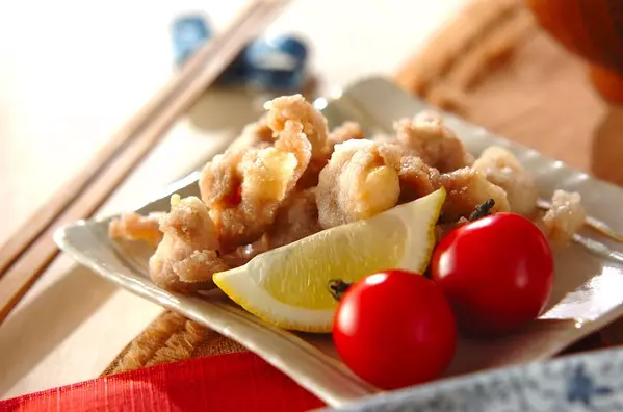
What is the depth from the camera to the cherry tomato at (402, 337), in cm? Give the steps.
Opposite edges: (332, 329), (456, 329)
Physical span across the line of sight ~ 3.0 cm
Apparent span = 456 - 332 = 124 px
Focal length ~ 2440 px
Distance = focal length * physical span / apparent span = 2440 * 3.0 / 124 = 59.0 cm
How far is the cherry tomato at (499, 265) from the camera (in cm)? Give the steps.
Opposite edges: (430, 272), (554, 272)
Physical span across the line of sight ~ 3.2 cm
Apparent span = 554 - 430 = 124 px
Distance = focal length * physical span / apparent span = 2440 * 3.2 / 124 = 63.0 cm
